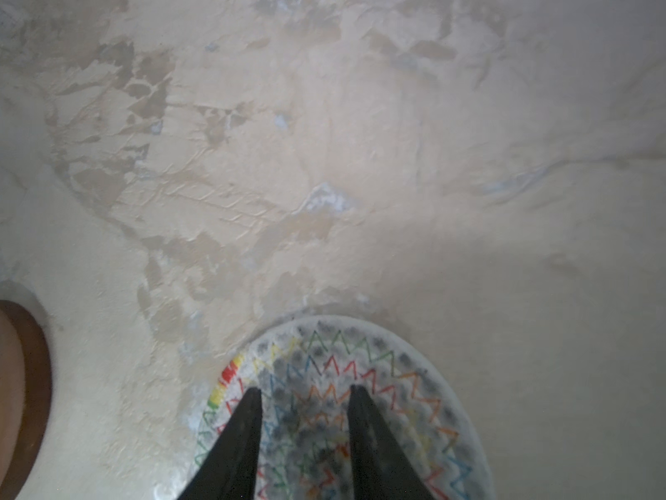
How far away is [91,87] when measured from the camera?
6.61 inches

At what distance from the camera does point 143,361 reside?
0.123m

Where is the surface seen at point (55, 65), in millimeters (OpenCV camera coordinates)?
(-198, -124, 180)

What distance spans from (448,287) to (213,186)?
4.49 inches

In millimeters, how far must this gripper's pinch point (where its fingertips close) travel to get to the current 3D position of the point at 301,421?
14

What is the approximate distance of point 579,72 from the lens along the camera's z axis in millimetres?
117

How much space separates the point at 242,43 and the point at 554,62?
0.146 m

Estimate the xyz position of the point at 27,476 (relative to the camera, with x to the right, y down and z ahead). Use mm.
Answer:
(-146, 101, 120)

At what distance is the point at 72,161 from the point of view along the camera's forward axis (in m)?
0.157

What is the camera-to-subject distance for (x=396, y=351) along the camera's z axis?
0.105 meters

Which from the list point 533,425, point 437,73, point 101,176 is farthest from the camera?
point 101,176

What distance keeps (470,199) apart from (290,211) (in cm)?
7.3

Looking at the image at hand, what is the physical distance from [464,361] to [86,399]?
0.167 metres

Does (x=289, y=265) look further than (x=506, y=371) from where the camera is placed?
Yes

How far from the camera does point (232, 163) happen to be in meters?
0.136

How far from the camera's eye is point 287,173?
0.426 ft

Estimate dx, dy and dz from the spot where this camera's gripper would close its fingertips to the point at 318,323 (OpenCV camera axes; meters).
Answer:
(0.005, -0.022, 0.017)

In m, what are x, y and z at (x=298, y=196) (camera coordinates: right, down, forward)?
(-0.016, -0.023, 0.127)

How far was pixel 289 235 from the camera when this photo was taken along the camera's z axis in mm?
124

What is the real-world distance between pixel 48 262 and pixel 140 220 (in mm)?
65

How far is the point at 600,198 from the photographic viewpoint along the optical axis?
0.107 metres

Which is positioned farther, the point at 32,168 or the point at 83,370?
the point at 32,168

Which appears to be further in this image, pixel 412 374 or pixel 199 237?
pixel 199 237

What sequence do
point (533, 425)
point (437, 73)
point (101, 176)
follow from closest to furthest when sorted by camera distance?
point (533, 425)
point (437, 73)
point (101, 176)

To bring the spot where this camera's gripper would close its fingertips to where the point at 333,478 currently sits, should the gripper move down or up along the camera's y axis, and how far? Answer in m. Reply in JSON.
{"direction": "down", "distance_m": 0.024}

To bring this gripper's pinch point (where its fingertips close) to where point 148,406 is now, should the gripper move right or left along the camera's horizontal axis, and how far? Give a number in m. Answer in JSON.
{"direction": "left", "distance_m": 0.071}
